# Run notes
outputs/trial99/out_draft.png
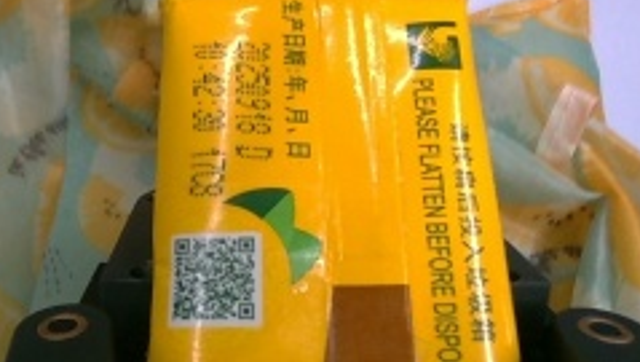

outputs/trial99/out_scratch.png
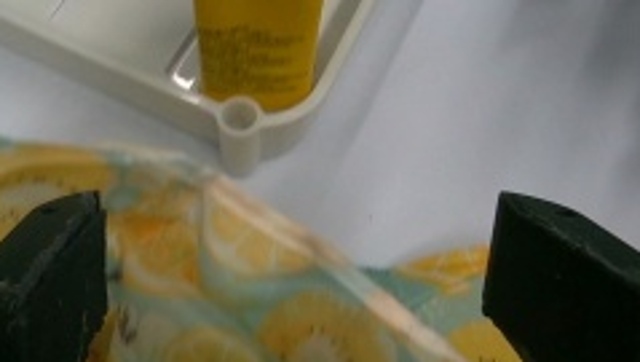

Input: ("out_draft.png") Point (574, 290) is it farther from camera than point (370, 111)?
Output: yep
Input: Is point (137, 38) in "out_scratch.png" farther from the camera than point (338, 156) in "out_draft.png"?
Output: yep
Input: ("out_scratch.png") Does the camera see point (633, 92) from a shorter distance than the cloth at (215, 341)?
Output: nope
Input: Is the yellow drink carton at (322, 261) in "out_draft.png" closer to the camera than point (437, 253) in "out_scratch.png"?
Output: yep
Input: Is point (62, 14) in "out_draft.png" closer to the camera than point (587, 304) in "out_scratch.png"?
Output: nope
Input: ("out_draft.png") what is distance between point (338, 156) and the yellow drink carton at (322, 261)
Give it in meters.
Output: approx. 0.015 metres
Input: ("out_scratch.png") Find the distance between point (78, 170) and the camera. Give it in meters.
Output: approx. 0.148 metres
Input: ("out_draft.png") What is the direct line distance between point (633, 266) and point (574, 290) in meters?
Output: approx. 0.013 metres
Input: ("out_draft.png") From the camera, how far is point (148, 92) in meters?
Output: approx. 0.185 metres
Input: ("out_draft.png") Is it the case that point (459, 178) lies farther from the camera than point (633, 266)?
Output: nope
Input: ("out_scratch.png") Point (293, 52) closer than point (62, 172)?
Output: nope
